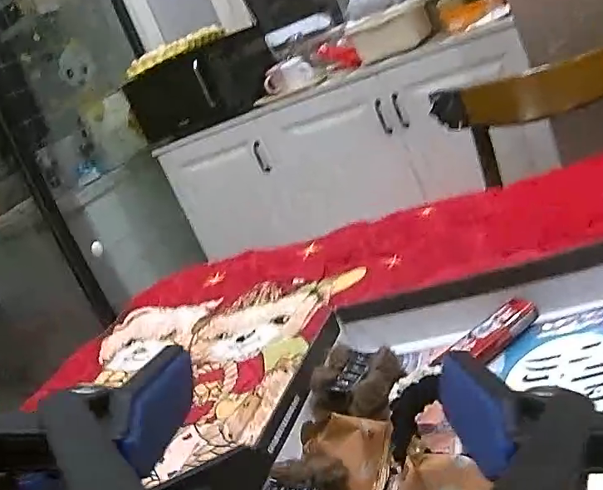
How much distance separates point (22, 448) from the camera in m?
0.084

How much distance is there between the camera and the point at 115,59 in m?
2.343

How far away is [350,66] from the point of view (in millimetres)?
1946

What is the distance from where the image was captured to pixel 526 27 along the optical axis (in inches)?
49.61

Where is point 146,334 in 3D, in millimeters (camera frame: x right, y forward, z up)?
(-165, 645, -96)

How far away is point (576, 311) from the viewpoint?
353mm

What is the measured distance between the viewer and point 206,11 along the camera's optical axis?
7.678 feet

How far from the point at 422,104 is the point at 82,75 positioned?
1.269 meters

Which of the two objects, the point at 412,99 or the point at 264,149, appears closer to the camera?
the point at 412,99

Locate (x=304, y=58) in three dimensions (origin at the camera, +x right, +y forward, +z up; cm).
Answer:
(0.8, 205.9, 63.8)

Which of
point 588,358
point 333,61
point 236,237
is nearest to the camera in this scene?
point 588,358

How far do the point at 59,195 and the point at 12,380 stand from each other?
65.7cm

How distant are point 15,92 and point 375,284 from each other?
1771 mm

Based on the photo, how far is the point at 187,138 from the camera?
215.2cm

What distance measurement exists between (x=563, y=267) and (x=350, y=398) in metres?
0.153

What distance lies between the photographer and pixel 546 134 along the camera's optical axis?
166.4 cm

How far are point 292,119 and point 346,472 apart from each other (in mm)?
1767

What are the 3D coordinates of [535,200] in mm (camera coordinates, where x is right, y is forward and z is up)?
(212, 534, 39)

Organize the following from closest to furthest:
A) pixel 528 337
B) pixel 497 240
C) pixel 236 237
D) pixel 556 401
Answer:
pixel 556 401 → pixel 528 337 → pixel 497 240 → pixel 236 237

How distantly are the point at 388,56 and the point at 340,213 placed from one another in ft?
1.768

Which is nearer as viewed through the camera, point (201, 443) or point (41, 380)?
point (201, 443)

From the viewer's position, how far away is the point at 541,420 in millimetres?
83

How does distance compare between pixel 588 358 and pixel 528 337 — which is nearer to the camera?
pixel 588 358
